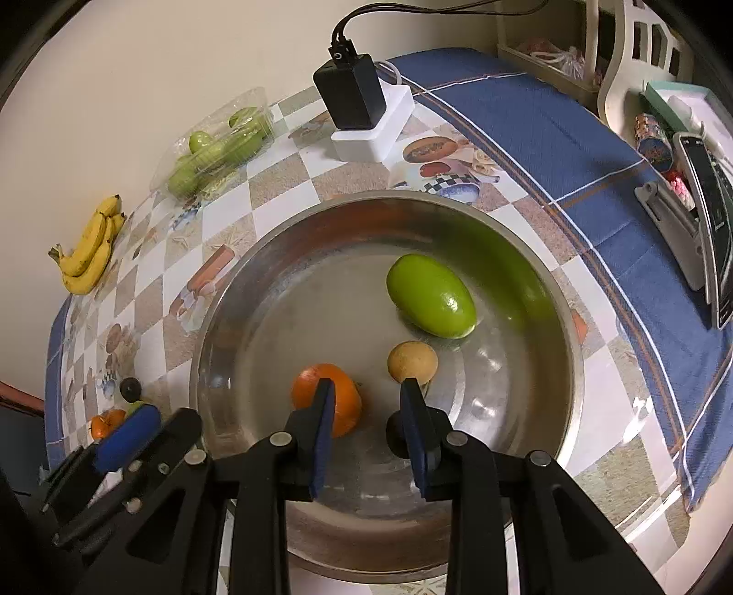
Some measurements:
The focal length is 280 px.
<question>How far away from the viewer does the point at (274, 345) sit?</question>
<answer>approximately 18.8 cm</answer>
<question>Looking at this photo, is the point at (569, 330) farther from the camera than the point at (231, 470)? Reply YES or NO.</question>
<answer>YES</answer>
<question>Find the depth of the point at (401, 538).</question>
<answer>approximately 11.8 cm</answer>
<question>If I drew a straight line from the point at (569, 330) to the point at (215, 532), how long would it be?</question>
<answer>approximately 16.2 cm</answer>
